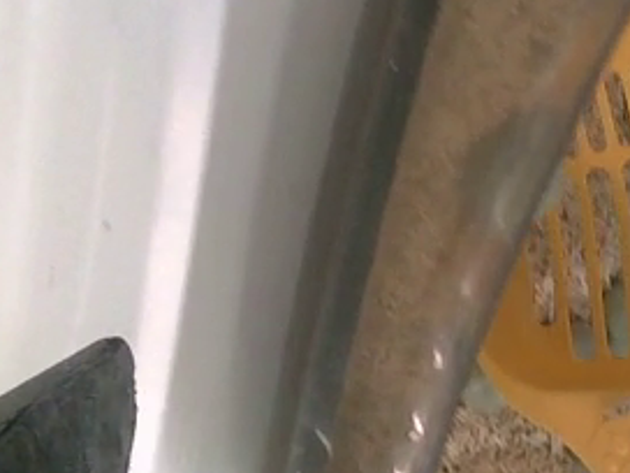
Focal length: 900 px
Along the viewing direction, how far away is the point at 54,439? roughly 4.6 inches
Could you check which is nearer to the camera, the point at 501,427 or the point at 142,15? the point at 142,15
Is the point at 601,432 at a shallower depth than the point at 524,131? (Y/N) N
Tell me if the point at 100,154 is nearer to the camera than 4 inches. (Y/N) N
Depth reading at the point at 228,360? roughly 11.1 inches
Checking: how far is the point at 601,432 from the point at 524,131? roughly 3.6 inches
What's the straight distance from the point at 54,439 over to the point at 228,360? roughly 6.5 inches
